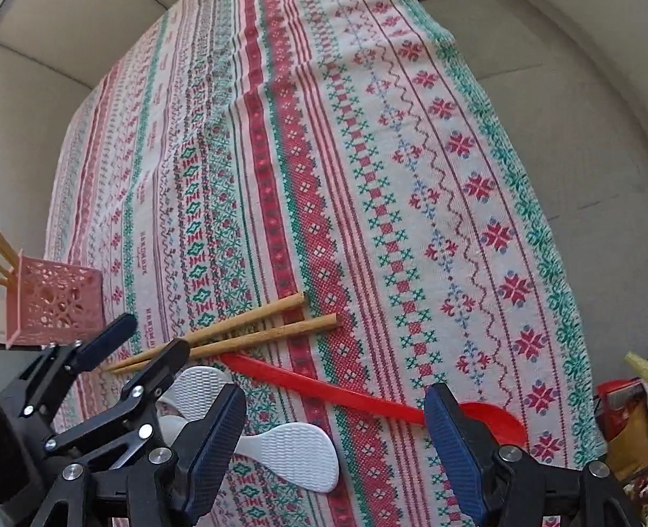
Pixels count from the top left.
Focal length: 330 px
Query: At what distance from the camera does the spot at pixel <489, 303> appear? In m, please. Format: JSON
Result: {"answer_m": 0.150}
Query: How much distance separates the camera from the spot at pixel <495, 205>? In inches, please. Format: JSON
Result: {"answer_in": 6.2}
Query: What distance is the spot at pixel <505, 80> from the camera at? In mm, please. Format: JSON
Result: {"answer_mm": 475}
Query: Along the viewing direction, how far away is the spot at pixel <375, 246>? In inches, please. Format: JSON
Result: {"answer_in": 7.1}
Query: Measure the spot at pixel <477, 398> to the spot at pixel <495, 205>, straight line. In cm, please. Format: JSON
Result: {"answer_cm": 10.2}
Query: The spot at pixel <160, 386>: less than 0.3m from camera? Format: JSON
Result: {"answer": true}
